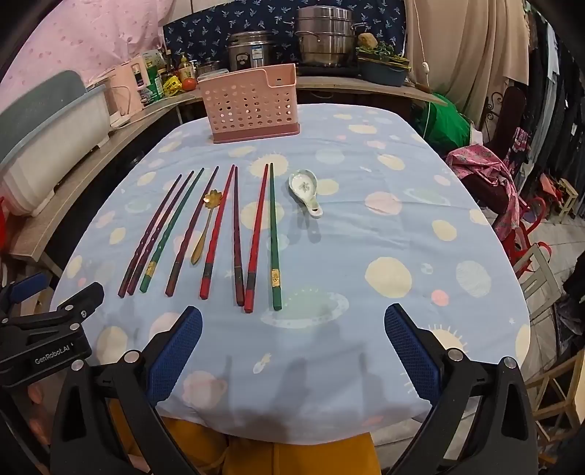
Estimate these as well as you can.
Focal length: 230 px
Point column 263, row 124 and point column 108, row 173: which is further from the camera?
point column 108, row 173
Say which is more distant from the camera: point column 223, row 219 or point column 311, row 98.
point column 311, row 98
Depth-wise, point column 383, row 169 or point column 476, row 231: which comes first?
point column 476, row 231
